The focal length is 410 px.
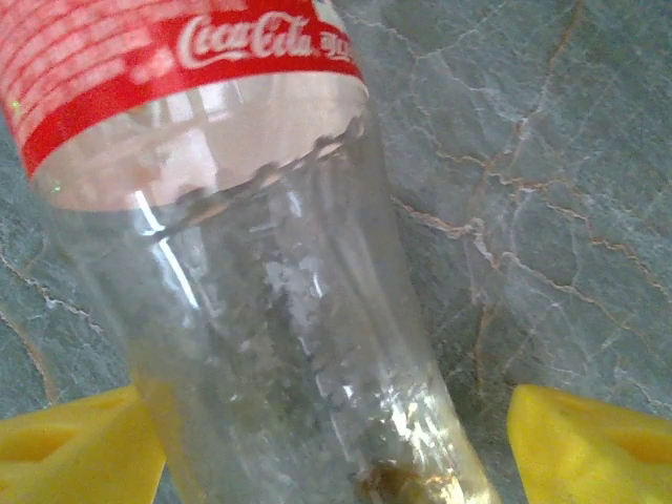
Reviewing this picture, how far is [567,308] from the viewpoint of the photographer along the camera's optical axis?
0.105 m

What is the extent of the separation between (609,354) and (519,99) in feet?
0.229

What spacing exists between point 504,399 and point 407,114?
79mm

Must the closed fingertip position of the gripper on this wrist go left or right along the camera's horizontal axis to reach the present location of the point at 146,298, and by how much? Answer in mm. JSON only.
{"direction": "left", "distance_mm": 32}

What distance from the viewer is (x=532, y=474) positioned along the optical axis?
0.084 metres

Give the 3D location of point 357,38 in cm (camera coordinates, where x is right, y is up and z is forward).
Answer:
(0.5, 5.5, 10.8)

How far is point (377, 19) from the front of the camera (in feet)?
0.349

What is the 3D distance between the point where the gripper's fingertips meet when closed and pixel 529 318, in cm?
5.4

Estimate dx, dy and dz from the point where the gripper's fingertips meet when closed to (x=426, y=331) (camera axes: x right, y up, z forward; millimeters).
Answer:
(22, 14, 13)

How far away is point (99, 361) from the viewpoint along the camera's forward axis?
4.69 inches

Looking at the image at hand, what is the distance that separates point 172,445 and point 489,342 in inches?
3.09

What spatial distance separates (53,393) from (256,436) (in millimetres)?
90

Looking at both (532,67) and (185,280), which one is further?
(532,67)

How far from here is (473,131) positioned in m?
0.106

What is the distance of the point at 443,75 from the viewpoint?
10.6 centimetres

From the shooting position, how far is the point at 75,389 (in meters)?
0.120

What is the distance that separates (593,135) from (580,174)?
10 mm

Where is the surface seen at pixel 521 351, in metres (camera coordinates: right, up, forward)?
(0.048, -0.027, 0.107)

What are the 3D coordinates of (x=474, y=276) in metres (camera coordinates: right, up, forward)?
(0.035, -0.007, 0.107)

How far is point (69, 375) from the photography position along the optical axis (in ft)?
0.394

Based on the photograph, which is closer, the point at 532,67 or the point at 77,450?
the point at 77,450

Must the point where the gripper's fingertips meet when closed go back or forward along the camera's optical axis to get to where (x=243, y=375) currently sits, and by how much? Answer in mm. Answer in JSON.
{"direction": "back", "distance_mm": 27}

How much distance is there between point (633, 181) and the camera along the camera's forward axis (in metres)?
0.102
